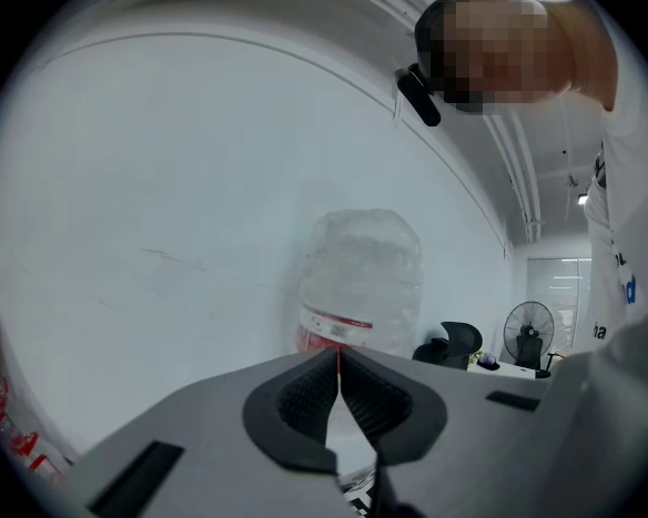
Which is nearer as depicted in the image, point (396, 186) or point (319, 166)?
point (319, 166)

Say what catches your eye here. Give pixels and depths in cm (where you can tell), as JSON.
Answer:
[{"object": "bottle", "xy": [363, 278], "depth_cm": 24.6}, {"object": "red-and-white label", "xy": [336, 329], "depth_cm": 24.7}, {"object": "fan", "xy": [529, 329]}]

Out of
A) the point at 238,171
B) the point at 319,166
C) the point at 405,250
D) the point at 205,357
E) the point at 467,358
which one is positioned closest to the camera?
the point at 405,250

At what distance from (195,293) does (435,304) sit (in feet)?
3.180

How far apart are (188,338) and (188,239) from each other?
0.785ft

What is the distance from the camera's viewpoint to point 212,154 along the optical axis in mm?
368

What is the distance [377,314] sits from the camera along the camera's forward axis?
0.791 ft

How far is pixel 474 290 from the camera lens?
102.0 cm

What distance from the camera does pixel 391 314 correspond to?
0.242 metres

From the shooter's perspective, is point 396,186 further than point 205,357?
Yes

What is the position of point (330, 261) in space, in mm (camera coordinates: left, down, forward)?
(-9, 3, 258)

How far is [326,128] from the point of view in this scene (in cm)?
51.4

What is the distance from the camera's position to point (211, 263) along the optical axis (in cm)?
35.9

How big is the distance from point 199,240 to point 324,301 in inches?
13.12

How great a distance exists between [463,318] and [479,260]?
1.920 feet

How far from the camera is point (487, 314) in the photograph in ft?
4.076

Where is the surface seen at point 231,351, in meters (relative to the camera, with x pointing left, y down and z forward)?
(0.232, 0.225, 0.355)

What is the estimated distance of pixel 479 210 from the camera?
3.908 feet
